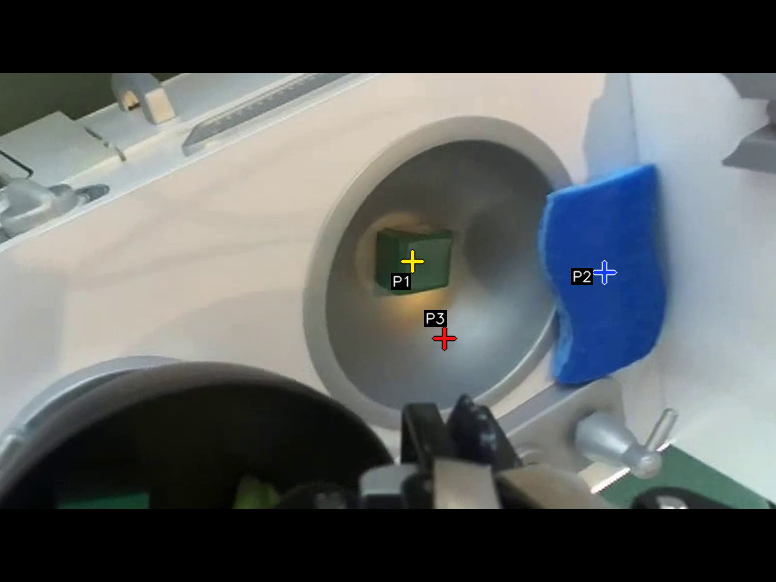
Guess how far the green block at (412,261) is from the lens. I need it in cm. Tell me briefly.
40.8 centimetres or so.
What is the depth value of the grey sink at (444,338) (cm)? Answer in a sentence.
It's roughly 43.4 centimetres from the lens.
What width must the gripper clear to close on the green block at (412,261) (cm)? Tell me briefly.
4.3 centimetres
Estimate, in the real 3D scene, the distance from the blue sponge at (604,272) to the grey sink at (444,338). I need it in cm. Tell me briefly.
About 9.5 centimetres.
